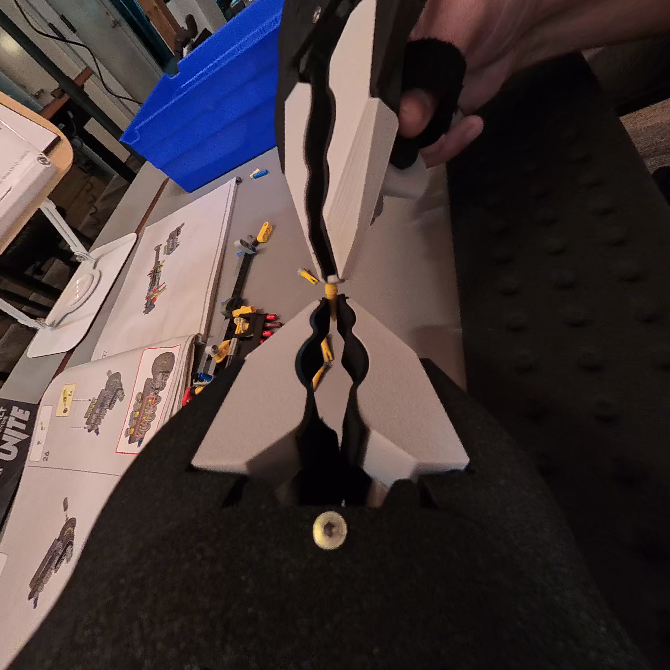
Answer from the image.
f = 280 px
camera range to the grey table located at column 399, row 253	221 mm.
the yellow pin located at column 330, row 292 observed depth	132 mm.
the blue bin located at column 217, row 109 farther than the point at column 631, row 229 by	219 mm.
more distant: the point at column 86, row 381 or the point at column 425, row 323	The point at column 86, row 381.
